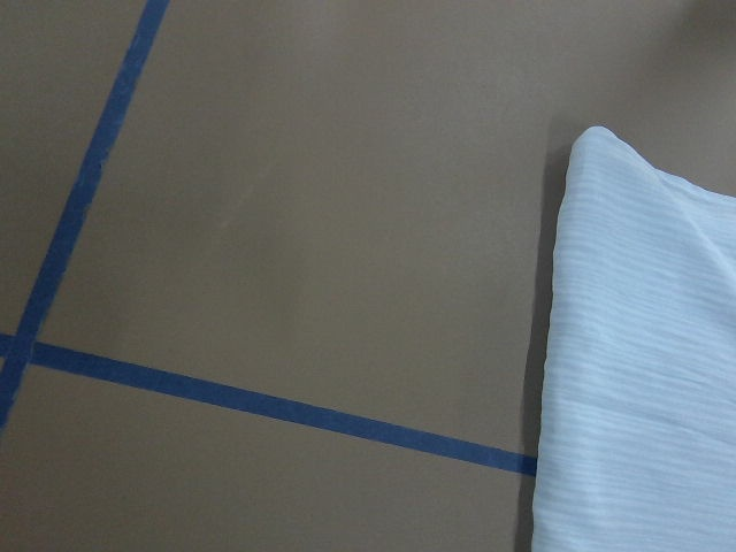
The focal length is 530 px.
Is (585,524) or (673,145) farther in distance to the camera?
(673,145)

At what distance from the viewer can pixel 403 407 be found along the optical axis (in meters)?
0.273

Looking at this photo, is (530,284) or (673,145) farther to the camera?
(673,145)

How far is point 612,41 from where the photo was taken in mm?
360

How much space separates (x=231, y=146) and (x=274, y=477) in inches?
6.45

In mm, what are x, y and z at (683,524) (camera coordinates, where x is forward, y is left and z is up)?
(303, -179, -140)

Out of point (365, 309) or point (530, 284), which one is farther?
point (530, 284)

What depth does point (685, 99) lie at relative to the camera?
369 mm

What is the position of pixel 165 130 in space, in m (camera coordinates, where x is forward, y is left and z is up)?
(0.264, 0.101, 0.073)

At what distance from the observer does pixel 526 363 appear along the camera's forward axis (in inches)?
11.72

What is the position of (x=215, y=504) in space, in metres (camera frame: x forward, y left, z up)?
(0.241, 0.069, -0.101)

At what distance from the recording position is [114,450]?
23.3 centimetres

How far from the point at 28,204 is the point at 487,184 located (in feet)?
0.770

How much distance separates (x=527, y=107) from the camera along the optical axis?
33.0cm

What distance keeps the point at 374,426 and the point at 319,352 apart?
46 mm

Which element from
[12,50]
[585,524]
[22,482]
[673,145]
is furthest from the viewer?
[673,145]

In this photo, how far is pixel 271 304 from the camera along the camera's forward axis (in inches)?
10.38

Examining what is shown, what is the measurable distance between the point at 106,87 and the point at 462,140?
0.625ft

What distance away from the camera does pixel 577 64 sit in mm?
347

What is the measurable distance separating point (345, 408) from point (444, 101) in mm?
184

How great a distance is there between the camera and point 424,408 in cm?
27.6

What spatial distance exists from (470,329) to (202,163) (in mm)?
164

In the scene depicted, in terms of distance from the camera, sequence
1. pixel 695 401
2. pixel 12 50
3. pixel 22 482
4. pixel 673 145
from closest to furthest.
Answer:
pixel 22 482, pixel 12 50, pixel 695 401, pixel 673 145
